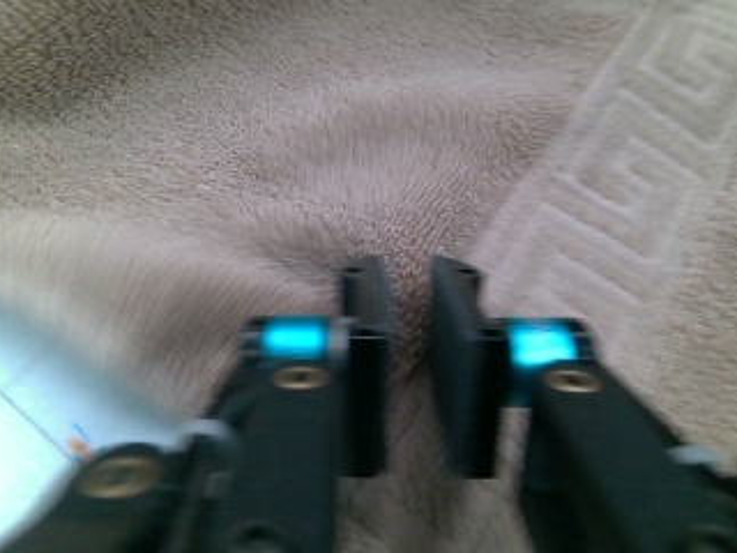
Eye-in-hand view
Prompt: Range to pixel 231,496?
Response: About 51 millimetres.

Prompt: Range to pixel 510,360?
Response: About 77 millimetres.

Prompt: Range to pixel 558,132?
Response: About 139 millimetres.

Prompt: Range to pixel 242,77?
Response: About 140 millimetres.

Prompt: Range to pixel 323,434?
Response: About 60 millimetres.

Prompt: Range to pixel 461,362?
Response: About 79 millimetres.

